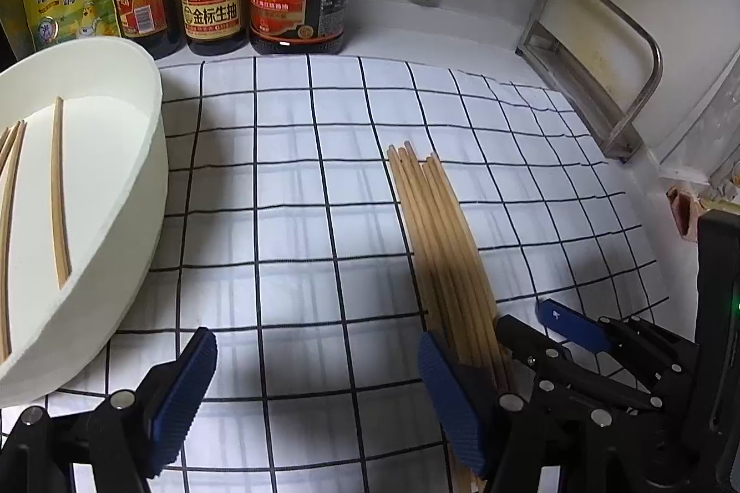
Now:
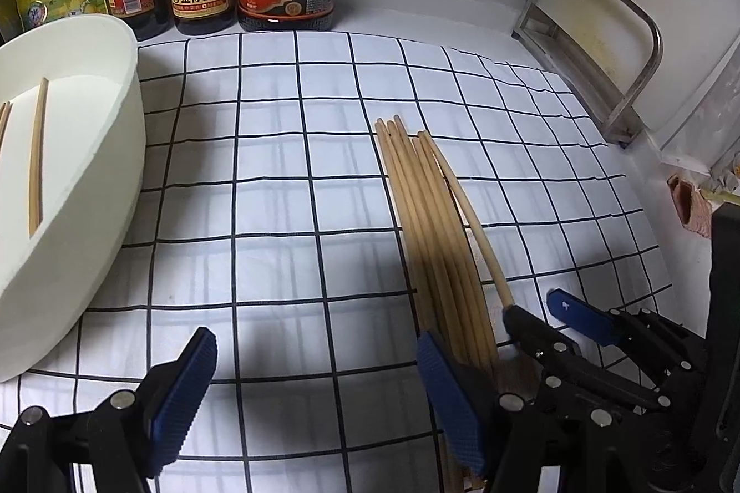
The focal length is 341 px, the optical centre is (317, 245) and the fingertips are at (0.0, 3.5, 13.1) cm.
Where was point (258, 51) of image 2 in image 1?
[272, 76]
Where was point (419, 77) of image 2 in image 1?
[428, 102]
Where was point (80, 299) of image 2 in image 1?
[111, 323]
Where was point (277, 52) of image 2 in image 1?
[291, 76]
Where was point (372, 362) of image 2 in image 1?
[386, 379]
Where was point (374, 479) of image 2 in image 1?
[389, 485]
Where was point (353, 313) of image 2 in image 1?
[369, 333]
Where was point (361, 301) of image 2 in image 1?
[376, 322]
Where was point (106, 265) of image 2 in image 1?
[136, 290]
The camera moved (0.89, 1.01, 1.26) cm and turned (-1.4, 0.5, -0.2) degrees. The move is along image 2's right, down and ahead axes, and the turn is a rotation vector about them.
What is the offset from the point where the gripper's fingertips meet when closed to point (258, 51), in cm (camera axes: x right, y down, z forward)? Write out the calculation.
Same point in image 1: (272, 76)
Lens distortion: too large to triangulate
Depth ≈ 24.5 cm
Right of the camera ≈ -4.9 cm
Down from the camera ≈ -16.0 cm
From the fingertips = (right, down, depth) - fingertips = (-4.9, -16.0, 24.5) - (0.0, 3.5, 13.1) = (-4.9, -19.5, 11.4) cm
Between the fingers? no
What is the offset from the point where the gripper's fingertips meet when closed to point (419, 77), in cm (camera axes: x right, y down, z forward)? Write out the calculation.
Same point in image 1: (428, 102)
Lens distortion: too large to triangulate
Depth ≈ 25.5 cm
Right of the camera ≈ 8.7 cm
Down from the camera ≈ -14.2 cm
From the fingertips = (right, down, depth) - fingertips = (8.7, -14.2, 25.5) - (0.0, 3.5, 13.1) = (8.7, -17.7, 12.4) cm
Between the fingers? no
